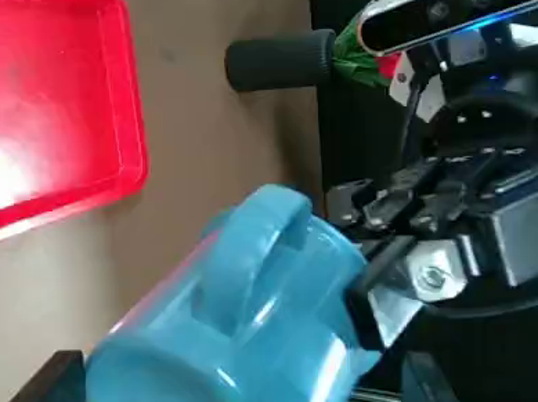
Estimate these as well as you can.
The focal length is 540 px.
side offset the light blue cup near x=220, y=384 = left 0.5 cm
